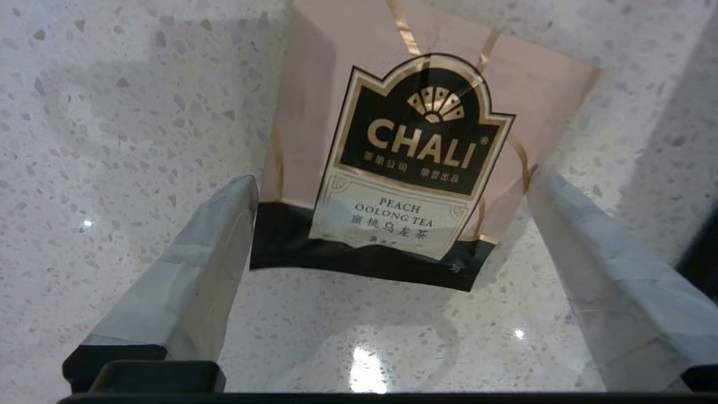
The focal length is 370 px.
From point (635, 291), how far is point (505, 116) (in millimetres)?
60

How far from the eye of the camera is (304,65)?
0.11 meters

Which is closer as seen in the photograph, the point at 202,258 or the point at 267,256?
the point at 202,258

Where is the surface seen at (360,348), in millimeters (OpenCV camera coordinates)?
(0, 68, 175)

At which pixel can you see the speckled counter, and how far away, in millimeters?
(112, 140), 131 millimeters

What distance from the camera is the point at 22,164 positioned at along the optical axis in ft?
0.45

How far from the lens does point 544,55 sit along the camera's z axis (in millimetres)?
107

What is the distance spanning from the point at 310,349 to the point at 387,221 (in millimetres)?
89

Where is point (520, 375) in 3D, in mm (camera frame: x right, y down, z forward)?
(79, 84, 179)

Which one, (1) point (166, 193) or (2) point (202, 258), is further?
(1) point (166, 193)

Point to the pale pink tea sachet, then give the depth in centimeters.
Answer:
[414, 168], 11.7 centimeters

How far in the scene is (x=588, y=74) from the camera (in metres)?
0.11

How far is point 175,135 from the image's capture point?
0.13 metres

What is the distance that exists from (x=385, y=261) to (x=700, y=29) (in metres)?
0.12

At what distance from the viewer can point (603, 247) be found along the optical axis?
87mm

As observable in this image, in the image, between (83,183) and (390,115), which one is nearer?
(390,115)

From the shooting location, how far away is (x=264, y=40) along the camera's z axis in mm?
112

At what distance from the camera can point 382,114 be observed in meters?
0.11

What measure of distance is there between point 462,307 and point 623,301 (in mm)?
88
